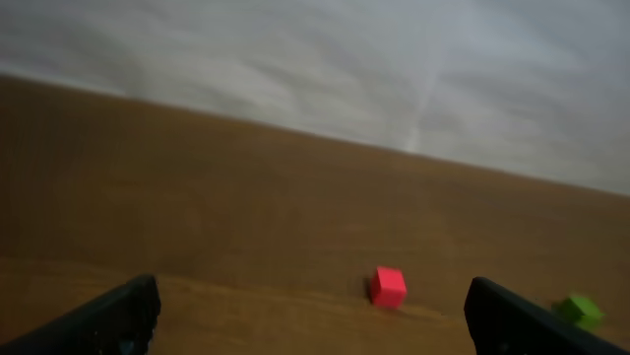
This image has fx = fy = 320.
Q1. Are my fingertips within 300 millimetres of the green cube at (581, 311)? (yes/no)
A1. no

Q2. To get my fingers lined up with the red cube at (389, 287), which way and how far do I move sideways in mm? No need to be exact. Don't use digits.
A2. right by sixty-seven millimetres

Q3. How far forward along the gripper's pointing direction does the red cube at (389, 287) sit relative to the gripper's fingertips in mm? No need to be exact. Don't use digits.
A3. one hundred sixty millimetres

